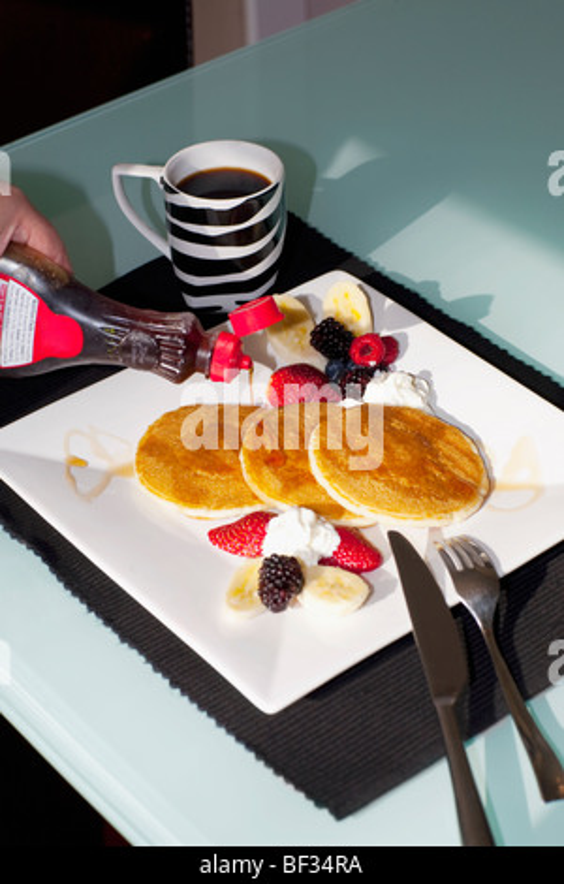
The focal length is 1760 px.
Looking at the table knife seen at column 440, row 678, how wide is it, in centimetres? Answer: 2
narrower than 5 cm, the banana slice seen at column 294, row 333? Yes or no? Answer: yes
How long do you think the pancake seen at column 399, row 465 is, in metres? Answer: 0.11
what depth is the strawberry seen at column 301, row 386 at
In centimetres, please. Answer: 112
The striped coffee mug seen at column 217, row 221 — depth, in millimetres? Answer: 1171
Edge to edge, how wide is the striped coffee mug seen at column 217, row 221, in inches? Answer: 4
